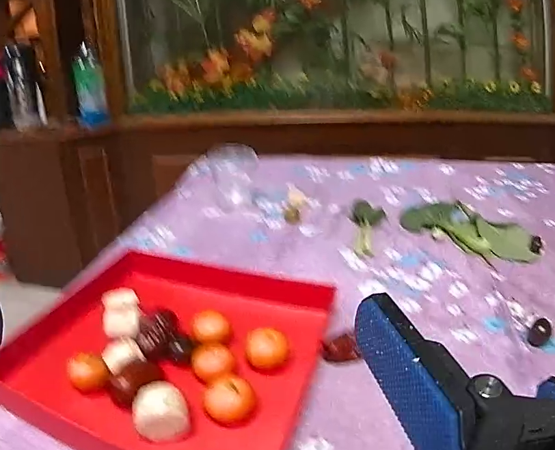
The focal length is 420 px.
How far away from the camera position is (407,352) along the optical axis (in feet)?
0.30

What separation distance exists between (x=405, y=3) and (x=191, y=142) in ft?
3.21

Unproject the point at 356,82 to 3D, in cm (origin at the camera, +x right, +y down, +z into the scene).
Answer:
(30.9, -51.4, 148.4)

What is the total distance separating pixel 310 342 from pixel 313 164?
54.1 cm

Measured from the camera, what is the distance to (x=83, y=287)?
1.253ft

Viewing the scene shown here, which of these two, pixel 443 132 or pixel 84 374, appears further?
pixel 443 132

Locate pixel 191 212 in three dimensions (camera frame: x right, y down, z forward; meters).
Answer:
(-0.135, -0.019, 0.647)

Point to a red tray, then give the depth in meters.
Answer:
(291, 293), 0.419 meters

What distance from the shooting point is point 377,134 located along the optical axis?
1.45 meters

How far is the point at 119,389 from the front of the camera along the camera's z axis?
0.913 ft

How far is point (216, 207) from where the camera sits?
2.201 ft

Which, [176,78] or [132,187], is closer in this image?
[176,78]

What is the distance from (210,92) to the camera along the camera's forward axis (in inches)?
59.22

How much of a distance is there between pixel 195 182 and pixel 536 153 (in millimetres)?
1368

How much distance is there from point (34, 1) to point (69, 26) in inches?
16.10

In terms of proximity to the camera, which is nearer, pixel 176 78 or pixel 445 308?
pixel 445 308

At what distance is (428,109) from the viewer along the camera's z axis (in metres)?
1.45

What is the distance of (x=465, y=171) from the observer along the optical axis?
0.77 meters
